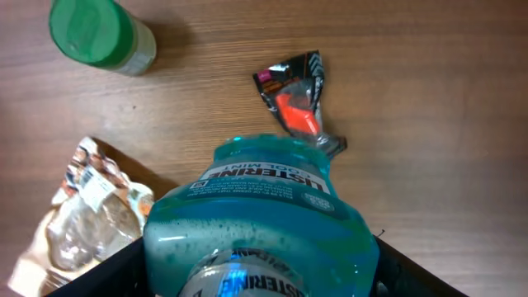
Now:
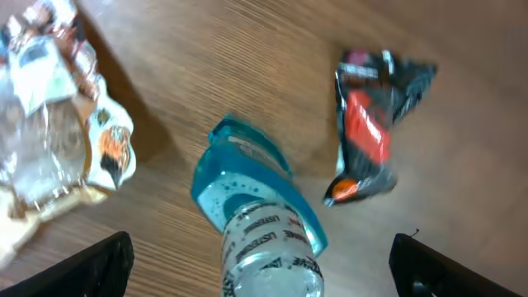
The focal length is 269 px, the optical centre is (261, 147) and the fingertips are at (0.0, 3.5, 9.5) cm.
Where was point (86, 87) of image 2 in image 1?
[118, 182]
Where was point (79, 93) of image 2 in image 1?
[117, 187]
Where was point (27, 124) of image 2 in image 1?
[98, 218]
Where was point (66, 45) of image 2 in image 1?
[99, 165]
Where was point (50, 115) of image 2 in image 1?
[107, 207]
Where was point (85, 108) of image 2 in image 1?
[122, 194]
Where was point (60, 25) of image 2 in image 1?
[92, 155]
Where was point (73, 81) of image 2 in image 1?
[111, 182]
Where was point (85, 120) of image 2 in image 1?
[126, 201]
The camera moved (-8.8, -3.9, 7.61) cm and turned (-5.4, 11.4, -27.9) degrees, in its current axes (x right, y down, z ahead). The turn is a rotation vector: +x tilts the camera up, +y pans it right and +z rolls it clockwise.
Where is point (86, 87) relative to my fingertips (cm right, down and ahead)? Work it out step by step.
In image 1: (118, 182)
Lens distortion: small
Corrected for the turn = (118, 182) rotated by (5.4, -11.4, 27.9) degrees = (48, 65)
Parallax in x = 48 − 86 = -38 px
Pixels from centre = 48 − 261 = -213 px
Depth = (focal length × move right − pixels from centre × move ahead) / parallax = (269 × (-8.8) − (-213) × 7.61) / (-38) = (-2367.2 − (-1620.93)) / (-38) = -746.27 / (-38) = 19.6 cm
Right of the camera ≈ -12.9 cm
Down from the camera ≈ -4.5 cm
Offset = (right, down, depth) − fingertips = (-12.9, -4.5, 19.6) − (0.0, 3.5, 9.5) = (-12.9, -8.0, 10.1) cm
Between the fingers? no
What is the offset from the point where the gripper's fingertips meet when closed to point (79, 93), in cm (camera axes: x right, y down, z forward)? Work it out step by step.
In image 1: (117, 187)
Lens distortion: small
Corrected for the turn = (117, 187) rotated by (5.4, -11.4, 27.9) degrees = (44, 70)
Parallax in x = 44 − 79 = -35 px
Pixels from centre = 44 − 261 = -217 px
Depth = (focal length × move right − pixels from centre × move ahead) / parallax = (269 × (-8.8) − (-217) × 7.61) / (-35) = (-2367.2 − (-1651.37)) / (-35) = -715.83 / (-35) = 20.5 cm
Right of the camera ≈ -14.0 cm
Down from the camera ≈ -4.2 cm
Offset = (right, down, depth) − fingertips = (-14.0, -4.2, 20.5) − (0.0, 3.5, 9.5) = (-14.0, -7.7, 11.0) cm
Between the fingers? no
